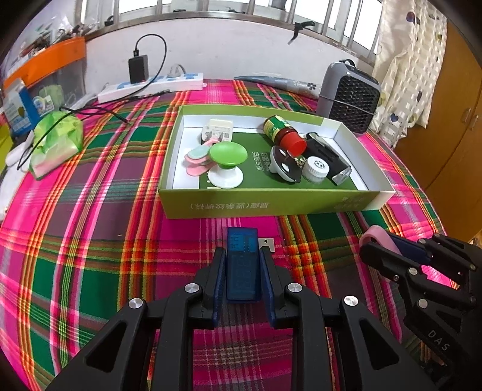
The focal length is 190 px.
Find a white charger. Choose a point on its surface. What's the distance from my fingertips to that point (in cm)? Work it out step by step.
Where the fingertips would meet: at (240, 252), depth ≈ 13.1 cm
White charger: at (217, 129), depth ≈ 18.4 cm
Forward = object depth − fingertip depth = 18.4 − 13.1 = 5.3 cm
Right of the fingertips ≈ -2.4 cm
Down from the fingertips ≈ -11.4 cm
Total distance = √(forward² + right² + down²) = √(5.3² + (-2.4)² + (-11.4)²) = 12.8 cm
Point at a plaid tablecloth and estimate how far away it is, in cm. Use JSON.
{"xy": [90, 240], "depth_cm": 11.7}
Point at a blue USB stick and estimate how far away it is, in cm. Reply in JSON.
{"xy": [242, 265], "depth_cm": 11.0}
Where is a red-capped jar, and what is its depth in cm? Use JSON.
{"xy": [283, 133], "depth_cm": 19.6}
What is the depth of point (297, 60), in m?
0.48
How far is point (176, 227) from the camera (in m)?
0.14
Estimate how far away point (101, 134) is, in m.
0.21
